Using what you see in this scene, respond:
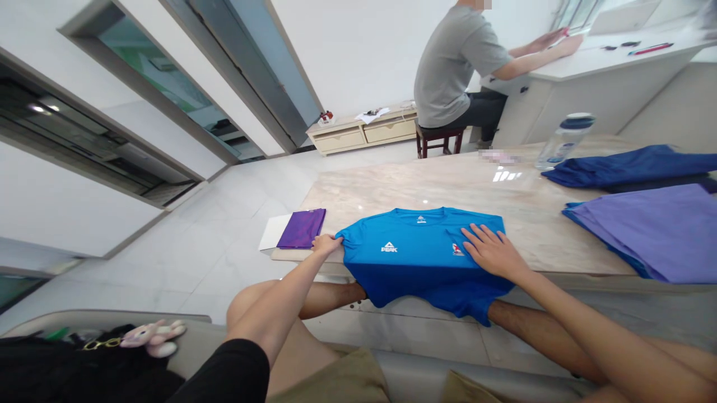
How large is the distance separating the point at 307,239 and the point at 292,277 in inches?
12.51

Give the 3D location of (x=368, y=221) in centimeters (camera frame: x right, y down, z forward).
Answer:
(5.1, 9.6, 66.0)

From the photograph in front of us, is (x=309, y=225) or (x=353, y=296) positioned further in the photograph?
(x=309, y=225)

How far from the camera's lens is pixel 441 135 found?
3.912 ft

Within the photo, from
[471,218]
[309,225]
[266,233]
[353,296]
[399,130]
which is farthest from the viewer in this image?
[399,130]

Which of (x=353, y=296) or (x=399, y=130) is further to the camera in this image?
(x=399, y=130)

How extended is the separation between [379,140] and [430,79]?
113.9 centimetres

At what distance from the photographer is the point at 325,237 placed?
562 mm

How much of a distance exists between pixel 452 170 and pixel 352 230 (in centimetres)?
58.5

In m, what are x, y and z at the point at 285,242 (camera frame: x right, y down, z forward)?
(-0.276, 0.211, 0.686)

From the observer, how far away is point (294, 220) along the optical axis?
79.0 cm

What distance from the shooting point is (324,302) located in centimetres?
50.6

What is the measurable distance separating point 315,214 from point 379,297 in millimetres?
514

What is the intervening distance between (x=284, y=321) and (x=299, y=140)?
10.777 ft

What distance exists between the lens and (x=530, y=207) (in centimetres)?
54.9

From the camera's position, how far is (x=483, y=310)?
532 mm

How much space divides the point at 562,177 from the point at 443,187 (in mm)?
355

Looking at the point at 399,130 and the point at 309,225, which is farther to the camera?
the point at 399,130

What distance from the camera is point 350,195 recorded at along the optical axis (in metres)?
0.83

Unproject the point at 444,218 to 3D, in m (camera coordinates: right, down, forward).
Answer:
(0.296, 0.074, 0.582)

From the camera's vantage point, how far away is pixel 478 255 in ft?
1.47

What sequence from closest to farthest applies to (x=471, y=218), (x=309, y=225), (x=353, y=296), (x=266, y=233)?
(x=471, y=218) < (x=353, y=296) < (x=309, y=225) < (x=266, y=233)

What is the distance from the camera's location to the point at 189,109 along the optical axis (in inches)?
208.51
